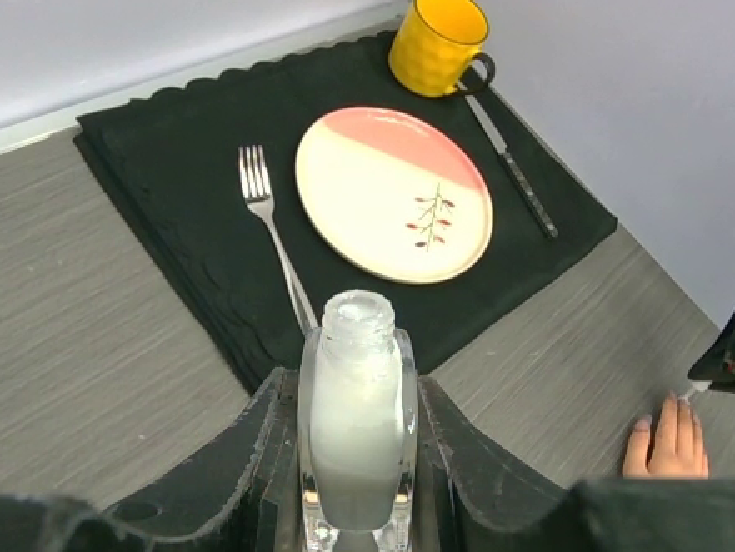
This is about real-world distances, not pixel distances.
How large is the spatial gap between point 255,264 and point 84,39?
24.1 cm

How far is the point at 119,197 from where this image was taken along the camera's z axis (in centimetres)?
55.3

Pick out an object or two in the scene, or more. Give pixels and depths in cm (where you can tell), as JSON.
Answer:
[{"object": "thin white brush stem", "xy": [700, 386], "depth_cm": 63.2}, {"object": "small clear bottle", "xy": [357, 436]}]

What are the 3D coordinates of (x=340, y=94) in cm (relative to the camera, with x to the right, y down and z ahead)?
(-2.8, -19.2, 70.3)

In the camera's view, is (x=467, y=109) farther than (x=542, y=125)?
No

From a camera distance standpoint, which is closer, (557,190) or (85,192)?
(85,192)

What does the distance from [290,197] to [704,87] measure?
0.45 metres

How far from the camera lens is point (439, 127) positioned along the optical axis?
733 millimetres

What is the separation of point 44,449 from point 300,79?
1.439ft

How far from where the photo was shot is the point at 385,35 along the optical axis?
0.78 m

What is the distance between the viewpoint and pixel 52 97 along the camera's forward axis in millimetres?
585

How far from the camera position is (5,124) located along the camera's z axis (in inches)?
22.15

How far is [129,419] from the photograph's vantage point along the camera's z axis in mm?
468

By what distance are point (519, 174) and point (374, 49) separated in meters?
0.22

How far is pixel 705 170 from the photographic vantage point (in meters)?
0.73

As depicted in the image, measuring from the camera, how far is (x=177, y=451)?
1.538 feet

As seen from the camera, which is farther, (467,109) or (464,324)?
(467,109)

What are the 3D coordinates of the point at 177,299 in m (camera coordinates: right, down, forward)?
(-0.153, 0.019, 0.529)
